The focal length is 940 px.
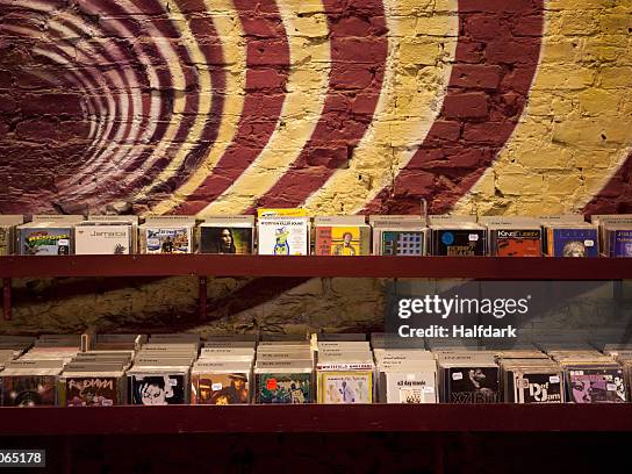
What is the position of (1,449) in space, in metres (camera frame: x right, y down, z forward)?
(-1.31, 0.88, 3.92)

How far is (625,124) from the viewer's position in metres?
3.84

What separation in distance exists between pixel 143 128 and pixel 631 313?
7.10ft

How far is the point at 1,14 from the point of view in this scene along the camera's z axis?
3770 millimetres

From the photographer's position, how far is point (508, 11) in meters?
3.79

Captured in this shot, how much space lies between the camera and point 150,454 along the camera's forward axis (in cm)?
398

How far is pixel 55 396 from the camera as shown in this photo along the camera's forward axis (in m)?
3.33

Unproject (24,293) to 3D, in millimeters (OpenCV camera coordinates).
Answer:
(-1214, 235, 3920)

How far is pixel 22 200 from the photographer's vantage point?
384 cm

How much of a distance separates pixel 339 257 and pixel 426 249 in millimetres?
332

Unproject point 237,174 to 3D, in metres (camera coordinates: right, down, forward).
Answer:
(-0.32, -0.25, 3.85)

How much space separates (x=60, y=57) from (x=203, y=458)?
176cm

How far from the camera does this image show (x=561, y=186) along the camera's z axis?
3.86 metres

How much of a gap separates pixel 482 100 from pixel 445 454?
150cm

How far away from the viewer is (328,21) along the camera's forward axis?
3.79 m

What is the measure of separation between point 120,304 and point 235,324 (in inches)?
19.2

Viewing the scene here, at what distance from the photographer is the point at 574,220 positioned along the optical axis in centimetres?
368

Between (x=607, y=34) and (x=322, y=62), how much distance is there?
3.81 feet
